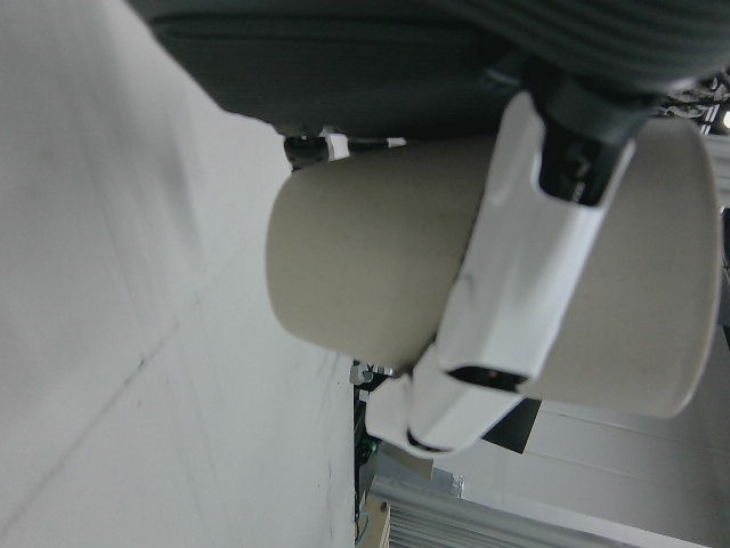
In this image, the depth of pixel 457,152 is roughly 11.1 cm.
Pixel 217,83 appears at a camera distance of 9.2 cm.
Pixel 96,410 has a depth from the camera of 28.3 cm.
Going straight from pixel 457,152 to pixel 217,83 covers 5.0 cm.
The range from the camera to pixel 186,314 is 35.7 cm.
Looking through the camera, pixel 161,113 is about 29.6 cm away.
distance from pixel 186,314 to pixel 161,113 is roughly 13.3 cm
